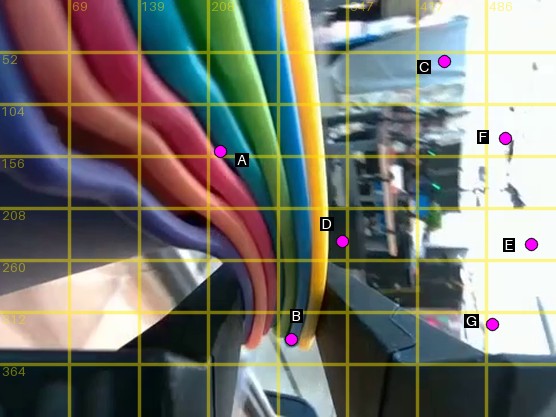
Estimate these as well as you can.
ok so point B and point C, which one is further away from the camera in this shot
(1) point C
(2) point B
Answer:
1
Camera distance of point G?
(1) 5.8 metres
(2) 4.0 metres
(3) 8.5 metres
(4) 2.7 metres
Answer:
2
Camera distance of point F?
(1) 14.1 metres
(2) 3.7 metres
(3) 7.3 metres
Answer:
2
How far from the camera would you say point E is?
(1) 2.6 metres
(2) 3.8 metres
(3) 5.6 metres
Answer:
2
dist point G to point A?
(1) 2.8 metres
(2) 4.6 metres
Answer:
2
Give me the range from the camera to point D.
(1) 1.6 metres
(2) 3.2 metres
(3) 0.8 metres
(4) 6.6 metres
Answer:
2
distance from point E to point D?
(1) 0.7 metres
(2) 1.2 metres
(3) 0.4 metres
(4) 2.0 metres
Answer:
4
